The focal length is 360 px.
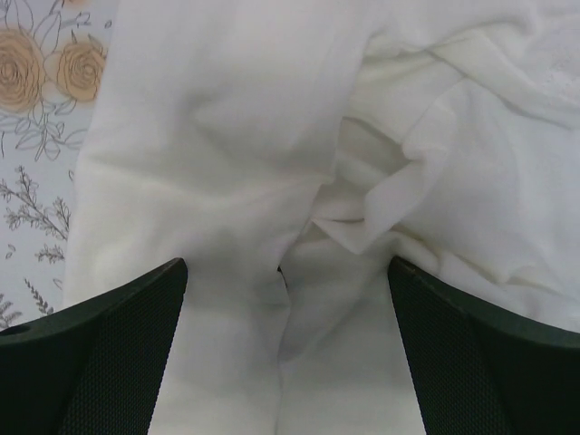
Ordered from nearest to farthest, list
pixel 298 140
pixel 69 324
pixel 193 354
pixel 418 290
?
pixel 69 324
pixel 418 290
pixel 298 140
pixel 193 354

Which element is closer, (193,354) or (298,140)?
(298,140)

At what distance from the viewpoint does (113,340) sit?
90mm

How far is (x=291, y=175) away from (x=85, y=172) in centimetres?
9.5

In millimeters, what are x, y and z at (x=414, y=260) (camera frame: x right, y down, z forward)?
(48, 15, 136)

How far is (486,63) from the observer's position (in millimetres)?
123

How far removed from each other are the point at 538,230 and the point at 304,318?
0.319ft

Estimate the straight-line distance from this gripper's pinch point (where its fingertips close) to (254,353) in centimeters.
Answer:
4.7

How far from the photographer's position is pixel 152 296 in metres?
0.114

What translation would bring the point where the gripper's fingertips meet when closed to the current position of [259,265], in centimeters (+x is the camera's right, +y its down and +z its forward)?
(-1.2, -0.1, 0.1)

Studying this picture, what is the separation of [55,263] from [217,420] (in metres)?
0.117

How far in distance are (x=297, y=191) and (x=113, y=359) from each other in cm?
8.6

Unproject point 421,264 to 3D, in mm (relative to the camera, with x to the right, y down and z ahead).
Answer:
(50, 16, 134)

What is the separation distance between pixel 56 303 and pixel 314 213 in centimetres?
15.3

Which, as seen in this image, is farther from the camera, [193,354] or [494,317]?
[193,354]

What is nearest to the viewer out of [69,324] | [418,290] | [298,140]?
[69,324]

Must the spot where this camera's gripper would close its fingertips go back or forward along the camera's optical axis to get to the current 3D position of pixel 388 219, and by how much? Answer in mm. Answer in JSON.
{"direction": "back", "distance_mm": 18}

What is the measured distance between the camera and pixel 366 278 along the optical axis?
147 millimetres

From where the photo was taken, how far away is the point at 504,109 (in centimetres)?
12.8

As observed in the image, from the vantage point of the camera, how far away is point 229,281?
6.14 inches

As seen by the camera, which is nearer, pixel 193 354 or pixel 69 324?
pixel 69 324

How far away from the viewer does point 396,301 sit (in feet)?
0.461

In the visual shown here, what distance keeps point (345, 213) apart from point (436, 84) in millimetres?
57

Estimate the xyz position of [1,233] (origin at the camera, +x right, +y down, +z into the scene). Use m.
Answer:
(-0.157, 0.006, 0.191)

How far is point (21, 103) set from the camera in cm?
17.4

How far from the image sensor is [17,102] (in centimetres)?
17.5

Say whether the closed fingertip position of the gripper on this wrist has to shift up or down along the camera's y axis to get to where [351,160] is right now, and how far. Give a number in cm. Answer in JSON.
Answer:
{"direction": "up", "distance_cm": 4.3}
